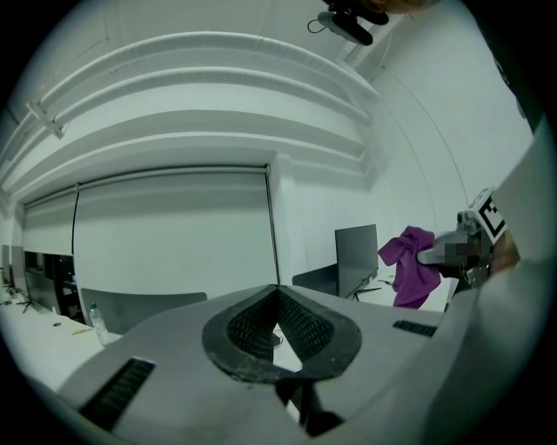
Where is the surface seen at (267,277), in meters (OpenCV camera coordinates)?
(-0.067, 0.401, 0.877)

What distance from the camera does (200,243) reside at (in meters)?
0.770

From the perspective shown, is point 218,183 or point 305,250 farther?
point 218,183

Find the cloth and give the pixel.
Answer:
(410, 266)

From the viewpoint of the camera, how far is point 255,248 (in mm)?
888

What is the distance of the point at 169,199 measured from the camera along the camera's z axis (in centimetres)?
73.9

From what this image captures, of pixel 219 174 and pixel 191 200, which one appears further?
pixel 219 174

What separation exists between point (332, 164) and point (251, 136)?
2.358ft

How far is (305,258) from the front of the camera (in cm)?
78.5

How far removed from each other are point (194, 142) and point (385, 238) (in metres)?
1.751

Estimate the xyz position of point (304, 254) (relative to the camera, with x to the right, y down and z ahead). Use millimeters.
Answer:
(162, 199, 759)

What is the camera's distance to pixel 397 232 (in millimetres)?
971

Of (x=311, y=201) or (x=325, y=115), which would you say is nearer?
(x=311, y=201)

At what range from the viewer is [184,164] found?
783 mm

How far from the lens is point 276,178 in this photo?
2.883 feet

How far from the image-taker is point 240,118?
73.7 cm

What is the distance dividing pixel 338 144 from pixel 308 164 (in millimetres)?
510

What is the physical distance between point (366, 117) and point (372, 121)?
0.311ft
